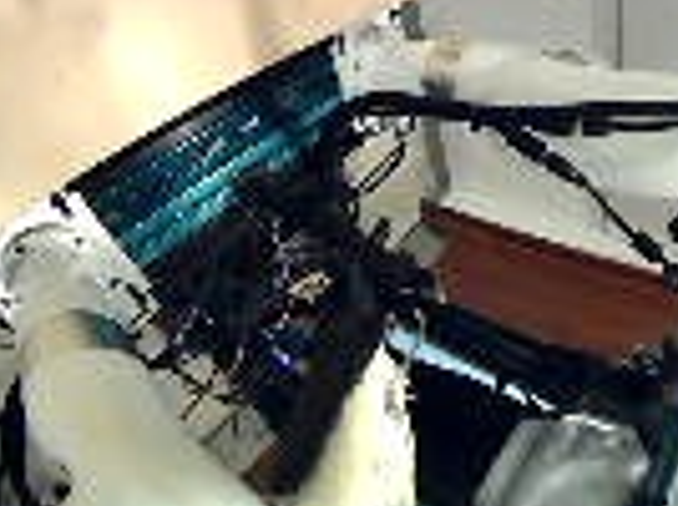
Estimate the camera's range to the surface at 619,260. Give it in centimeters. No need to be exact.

138 cm

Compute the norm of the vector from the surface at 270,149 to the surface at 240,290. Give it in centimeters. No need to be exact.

19 cm

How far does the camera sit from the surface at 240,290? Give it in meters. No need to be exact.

0.52 m

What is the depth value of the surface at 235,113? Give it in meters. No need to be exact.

0.41 m

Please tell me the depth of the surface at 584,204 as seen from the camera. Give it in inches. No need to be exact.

56 in

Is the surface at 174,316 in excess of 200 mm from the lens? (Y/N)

Y

